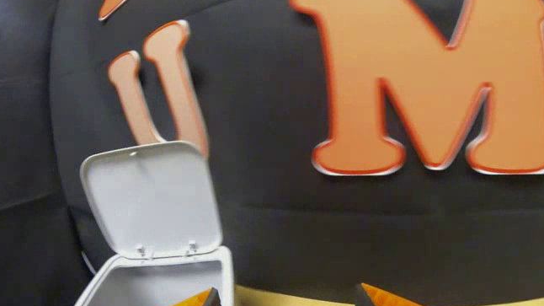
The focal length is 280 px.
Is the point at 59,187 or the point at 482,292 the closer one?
the point at 482,292

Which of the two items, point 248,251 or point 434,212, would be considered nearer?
point 434,212

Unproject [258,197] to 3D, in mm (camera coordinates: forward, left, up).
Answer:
(535, 28, -101)

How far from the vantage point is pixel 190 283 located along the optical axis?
1.357ft

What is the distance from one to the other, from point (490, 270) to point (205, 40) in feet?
2.524

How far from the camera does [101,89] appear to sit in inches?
22.66

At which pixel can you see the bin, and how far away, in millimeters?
(134, 295), 379 millimeters

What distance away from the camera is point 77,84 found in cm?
60.7

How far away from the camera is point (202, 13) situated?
45.5 centimetres

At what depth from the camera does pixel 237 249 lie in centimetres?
60.7

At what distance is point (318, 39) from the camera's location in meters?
0.393

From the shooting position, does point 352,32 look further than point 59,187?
No

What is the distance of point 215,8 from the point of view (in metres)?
0.443

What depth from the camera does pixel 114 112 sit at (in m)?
0.578

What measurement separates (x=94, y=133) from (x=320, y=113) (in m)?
0.590

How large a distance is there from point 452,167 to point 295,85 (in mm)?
297

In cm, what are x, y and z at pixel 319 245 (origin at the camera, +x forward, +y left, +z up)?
(51.2, -9.6, -21.1)

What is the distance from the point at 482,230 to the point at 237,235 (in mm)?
518
